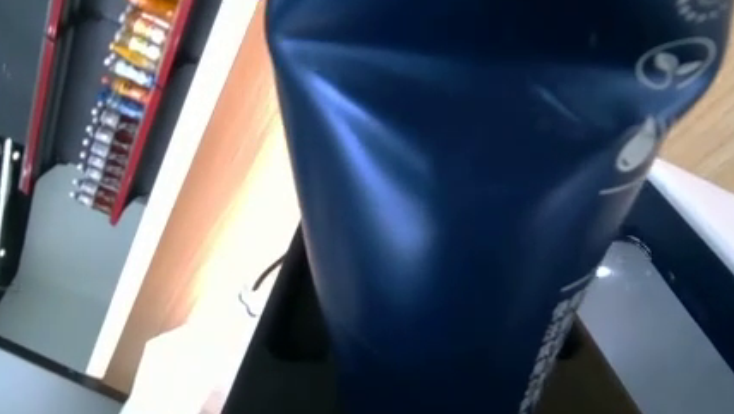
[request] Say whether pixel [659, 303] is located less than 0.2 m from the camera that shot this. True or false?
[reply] true
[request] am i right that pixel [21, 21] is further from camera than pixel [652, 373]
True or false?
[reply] true
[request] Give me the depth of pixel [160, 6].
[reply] about 1.90 m
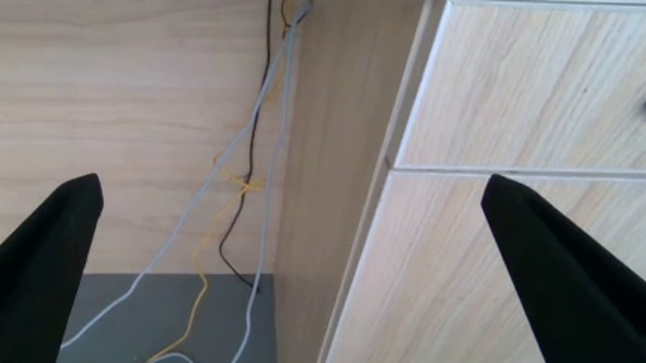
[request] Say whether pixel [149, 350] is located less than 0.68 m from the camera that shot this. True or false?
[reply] false
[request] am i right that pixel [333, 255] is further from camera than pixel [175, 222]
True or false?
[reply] false
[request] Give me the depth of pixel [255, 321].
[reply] about 1.15 m
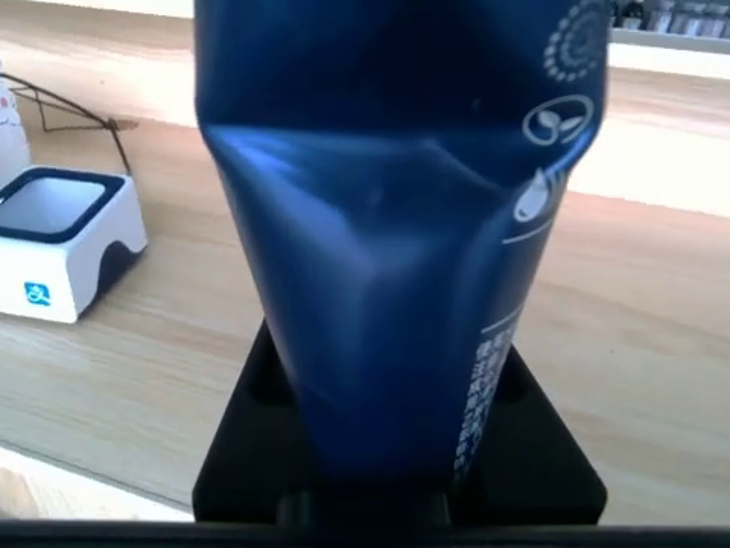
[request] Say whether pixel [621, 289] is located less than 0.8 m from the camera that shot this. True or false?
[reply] true
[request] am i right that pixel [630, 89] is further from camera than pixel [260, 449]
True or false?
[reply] true
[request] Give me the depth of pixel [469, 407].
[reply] about 0.06 m
